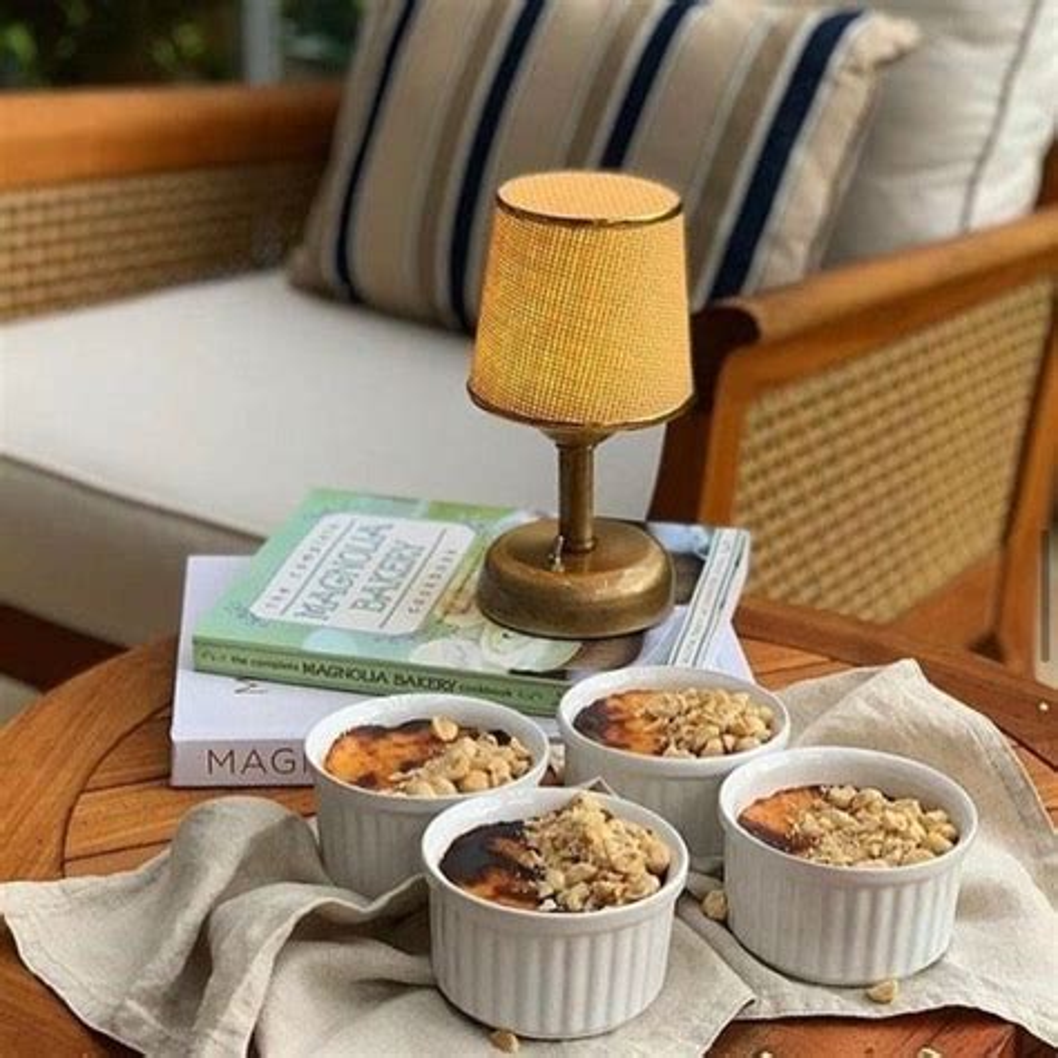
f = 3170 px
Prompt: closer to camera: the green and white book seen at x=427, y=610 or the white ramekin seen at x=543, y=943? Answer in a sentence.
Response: It looks like the white ramekin is nearer.

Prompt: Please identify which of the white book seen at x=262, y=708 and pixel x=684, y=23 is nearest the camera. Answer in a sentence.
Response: The white book seen at x=262, y=708 is closest.

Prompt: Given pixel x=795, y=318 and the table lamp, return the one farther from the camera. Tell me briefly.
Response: Pixel x=795, y=318.

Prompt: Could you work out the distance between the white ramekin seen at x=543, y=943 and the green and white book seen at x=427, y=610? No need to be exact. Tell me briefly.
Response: roughly 0.3 m

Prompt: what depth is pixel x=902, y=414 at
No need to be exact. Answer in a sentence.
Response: I'd estimate 1.8 m.

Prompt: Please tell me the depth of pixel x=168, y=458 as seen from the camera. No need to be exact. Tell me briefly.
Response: 1.7 m.

